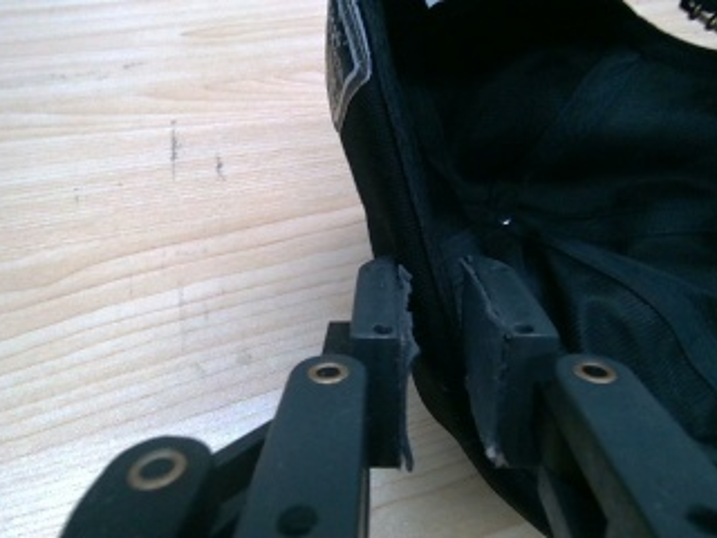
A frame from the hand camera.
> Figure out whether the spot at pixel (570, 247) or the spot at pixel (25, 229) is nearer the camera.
the spot at pixel (570, 247)
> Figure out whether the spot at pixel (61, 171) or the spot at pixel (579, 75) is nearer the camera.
the spot at pixel (579, 75)
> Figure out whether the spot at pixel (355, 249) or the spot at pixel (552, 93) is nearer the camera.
the spot at pixel (552, 93)
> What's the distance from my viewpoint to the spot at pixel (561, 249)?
around 180 millimeters
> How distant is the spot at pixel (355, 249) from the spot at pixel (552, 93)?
around 99 millimeters
